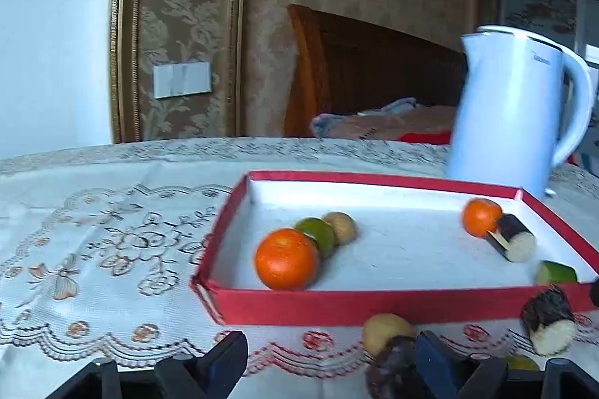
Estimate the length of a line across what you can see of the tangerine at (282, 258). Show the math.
Physical size ≈ 4.3 cm
Endpoints: (254, 258), (318, 258)
Size in pixels = 318 − 254 = 64 px
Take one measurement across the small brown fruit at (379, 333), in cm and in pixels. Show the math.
Physical size ≈ 2.7 cm
Endpoints: (363, 342), (406, 320)
Size in pixels = √((406 − 363)² + (342 − 320)²) = 48 px
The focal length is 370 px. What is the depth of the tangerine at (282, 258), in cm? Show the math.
Distance = focal length × physical size ÷ size in pixels = 370 × 4.3 ÷ 64 = 24.9 cm
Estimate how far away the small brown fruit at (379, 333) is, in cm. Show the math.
Distance = focal length × physical size ÷ size in pixels = 370 × 2.7 ÷ 48 = 20.8 cm
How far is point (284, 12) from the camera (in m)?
1.092
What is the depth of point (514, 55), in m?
0.363
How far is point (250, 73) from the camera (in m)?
1.101
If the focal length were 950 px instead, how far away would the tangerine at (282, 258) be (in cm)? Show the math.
Distance = focal length × physical size ÷ size in pixels = 950 × 4.3 ÷ 64 = 63.8 cm
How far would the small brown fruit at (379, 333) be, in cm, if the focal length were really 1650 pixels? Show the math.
Distance = focal length × physical size ÷ size in pixels = 1650 × 2.7 ÷ 48 = 92.8 cm
